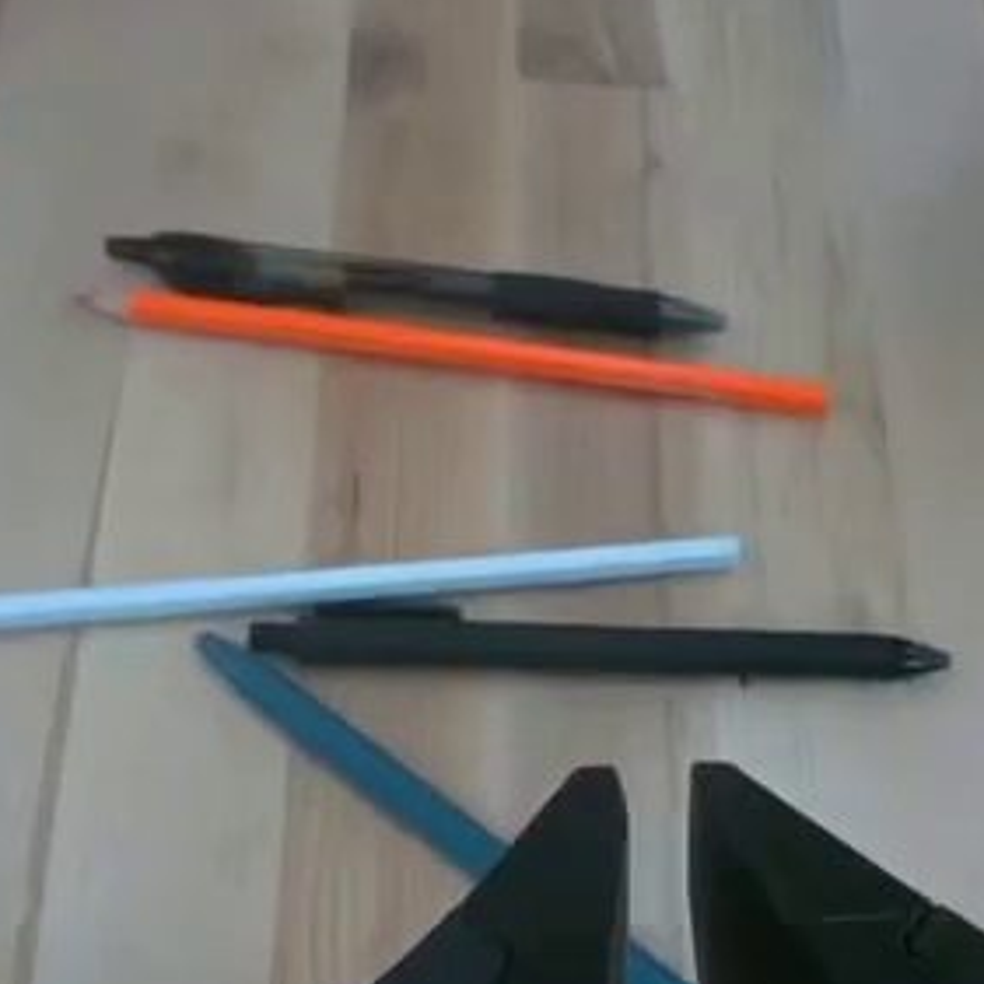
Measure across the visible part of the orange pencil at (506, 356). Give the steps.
Real span: about 17.2 cm
Edges: (88, 302), (828, 399)
Apparent span = sqrt((828 - 88)^2 + (399 - 302)^2) = 746 px
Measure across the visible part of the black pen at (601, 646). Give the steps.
Real span: about 14.7 cm
Edges: (250, 633), (946, 660)
Apparent span = sqrt((946 - 250)^2 + (660 - 633)^2) = 697 px
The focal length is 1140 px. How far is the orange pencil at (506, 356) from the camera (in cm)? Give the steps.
Depth = focal length * real span / apparent span = 1140 * 17.2 / 746 = 26.3 cm
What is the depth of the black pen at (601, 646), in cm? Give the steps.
Depth = focal length * real span / apparent span = 1140 * 14.7 / 697 = 24.0 cm
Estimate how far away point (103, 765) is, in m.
0.225
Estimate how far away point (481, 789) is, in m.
0.230
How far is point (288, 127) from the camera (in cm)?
28.2
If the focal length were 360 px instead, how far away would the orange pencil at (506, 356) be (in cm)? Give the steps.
Depth = focal length * real span / apparent span = 360 * 17.2 / 746 = 8.3 cm
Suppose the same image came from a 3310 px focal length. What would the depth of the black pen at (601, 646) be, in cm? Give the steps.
Depth = focal length * real span / apparent span = 3310 * 14.7 / 697 = 69.8 cm
